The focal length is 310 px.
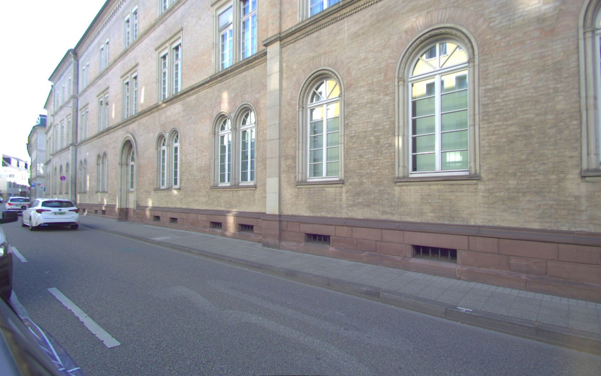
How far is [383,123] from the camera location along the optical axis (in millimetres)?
6689

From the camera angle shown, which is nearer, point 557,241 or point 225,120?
point 557,241

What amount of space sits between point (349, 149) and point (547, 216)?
150 inches

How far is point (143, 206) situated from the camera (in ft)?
54.8

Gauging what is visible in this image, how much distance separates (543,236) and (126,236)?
12961 mm

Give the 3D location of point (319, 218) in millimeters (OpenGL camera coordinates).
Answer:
(596, -777, -7832)

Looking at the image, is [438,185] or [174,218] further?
[174,218]

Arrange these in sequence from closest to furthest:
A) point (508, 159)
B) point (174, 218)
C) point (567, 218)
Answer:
point (567, 218), point (508, 159), point (174, 218)

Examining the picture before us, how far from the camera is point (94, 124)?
24.0m

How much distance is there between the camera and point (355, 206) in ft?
23.4

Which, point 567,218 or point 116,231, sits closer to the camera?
point 567,218

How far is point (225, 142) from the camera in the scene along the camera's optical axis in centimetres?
1168

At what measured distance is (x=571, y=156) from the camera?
4582 millimetres

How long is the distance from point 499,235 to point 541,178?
104cm

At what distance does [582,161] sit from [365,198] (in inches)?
143

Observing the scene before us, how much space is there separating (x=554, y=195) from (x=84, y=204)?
29503mm

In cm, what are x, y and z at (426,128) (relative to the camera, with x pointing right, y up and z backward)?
(283, 123, -677)

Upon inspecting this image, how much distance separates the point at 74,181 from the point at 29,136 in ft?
143

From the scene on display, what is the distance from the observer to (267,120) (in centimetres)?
918

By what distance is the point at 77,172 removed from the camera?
27.3 meters

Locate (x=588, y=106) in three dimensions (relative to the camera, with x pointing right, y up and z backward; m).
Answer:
(4.19, 1.12, -4.47)

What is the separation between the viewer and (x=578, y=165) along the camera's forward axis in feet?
14.9

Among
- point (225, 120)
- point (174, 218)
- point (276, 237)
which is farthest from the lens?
point (174, 218)
